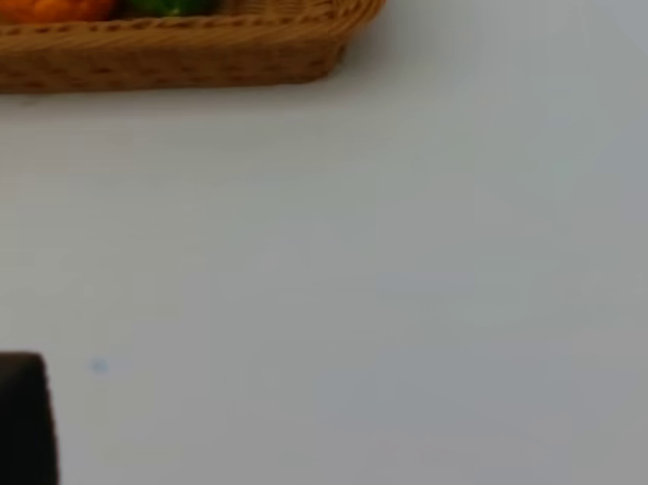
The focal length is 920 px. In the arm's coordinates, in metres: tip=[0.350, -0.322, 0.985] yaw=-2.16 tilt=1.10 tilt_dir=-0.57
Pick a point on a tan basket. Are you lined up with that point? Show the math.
Tan basket: at (150, 51)
Where the gripper would land, going straight down: below the image
Offset right in the image ≈ -0.136 m
Offset up in the image ≈ 0.317 m
Image right, in the arm's axes = (cos(yaw), sin(yaw)) = (cos(-2.16), sin(-2.16)) = (-0.556, -0.831)
Image up, in the arm's axes = (-sin(yaw), cos(yaw)) = (0.831, -0.556)
Move = offset right × image right + offset up × image up = -0.136 × (-0.556, -0.831) + 0.317 × (0.831, -0.556) = (0.339, -0.063) m
Target = tip + move = (0.350, -0.322) + (0.339, -0.063) = (0.689, -0.385) m
Distance to move = √(0.339² + (-0.063)²) = 0.345 m
Lined up (within 0.02 m)? 0.345 ≥ 0.02, so no
